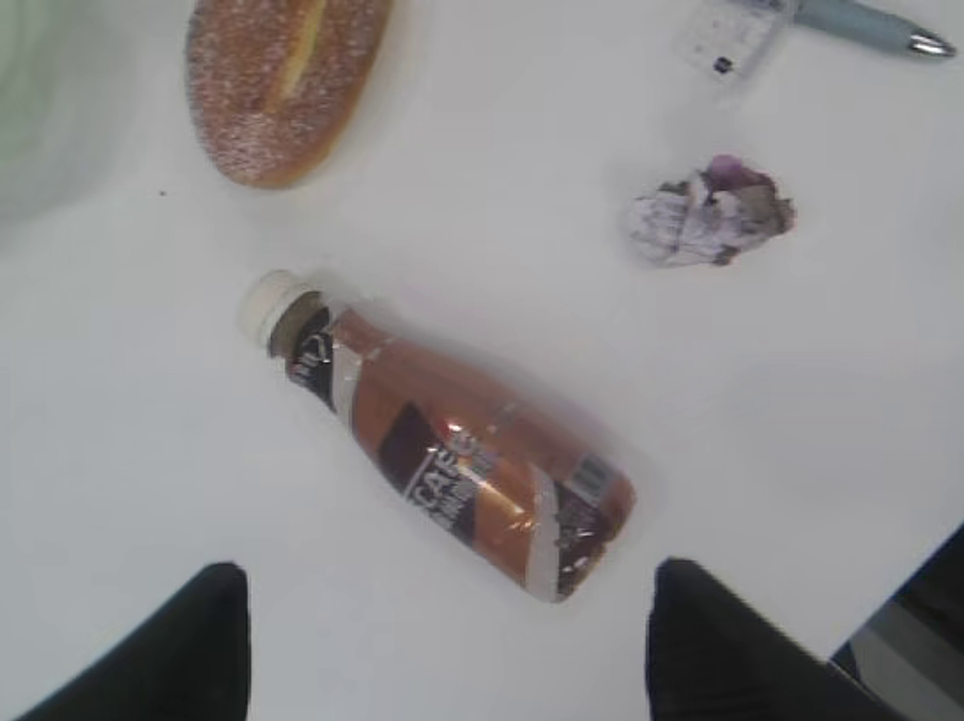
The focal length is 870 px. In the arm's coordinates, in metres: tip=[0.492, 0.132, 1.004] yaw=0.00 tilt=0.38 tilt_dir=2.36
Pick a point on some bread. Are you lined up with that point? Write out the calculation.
Bread: pixel (278, 69)
Where the gripper would land: (604, 413)
Error right in the image ≈ -0.112 m
Error up in the image ≈ 0.127 m
Image right, in the arm's axes = (cos(yaw), sin(yaw)) = (cos(0.00), sin(0.00)) = (1.000, 0.000)
Image up, in the arm's axes = (-sin(yaw), cos(yaw)) = (0.000, 1.000)
Move = error right * image right + error up * image up = -0.112 * (1.000, 0.000) + 0.127 * (0.000, 1.000) = (-0.112, 0.127) m
Target = tip + move = (0.492, 0.132) + (-0.112, 0.127) = (0.380, 0.259) m
Distance to move = sqrt((-0.112)^2 + 0.127^2) = 0.169 m
Lined up (within 0.02 m)? 0.169 >= 0.02, so no
